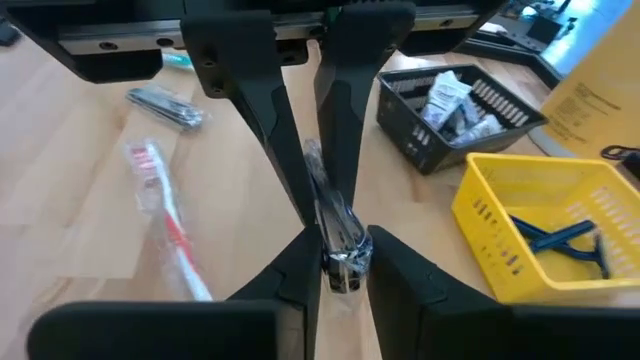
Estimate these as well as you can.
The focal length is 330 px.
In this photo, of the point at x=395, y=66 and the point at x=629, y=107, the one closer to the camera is the point at x=629, y=107.
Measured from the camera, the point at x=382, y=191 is 29.0 cm away.
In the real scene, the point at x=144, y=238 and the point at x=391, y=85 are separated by 26.2 cm, point to point.
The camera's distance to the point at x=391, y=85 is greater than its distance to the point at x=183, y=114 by 4.4 cm.
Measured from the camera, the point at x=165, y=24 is 11.9 cm away.
